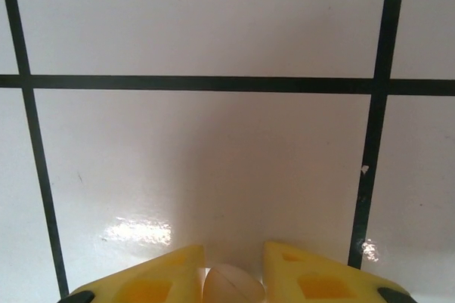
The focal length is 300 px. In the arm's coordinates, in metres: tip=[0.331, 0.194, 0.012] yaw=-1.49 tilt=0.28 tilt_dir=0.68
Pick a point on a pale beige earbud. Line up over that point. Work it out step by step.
Pale beige earbud: at (233, 292)
Spot straight below the gripper: (232, 259)
Error right in the picture ≈ 0.000 m
Error up in the picture ≈ -0.008 m
Picture right, in the arm's axes = (cos(yaw), sin(yaw)) = (cos(-1.49), sin(-1.49)) = (0.081, -0.997)
Picture up, in the arm's axes = (-sin(yaw), cos(yaw)) = (0.997, 0.081)
Move = error right * picture right + error up * picture up = 0.000 * (0.081, -0.997) + (-0.008) * (0.997, 0.081) = (-0.008, -0.001) m
New position = tip + move = (0.331, 0.194) + (-0.008, -0.001) = (0.323, 0.193) m
Distance to move = sqrt((-0.008)^2 + (-0.001)^2) = 0.008 m
Lined up before moving (within 0.02 m)? 0.008 < 0.02, so yes
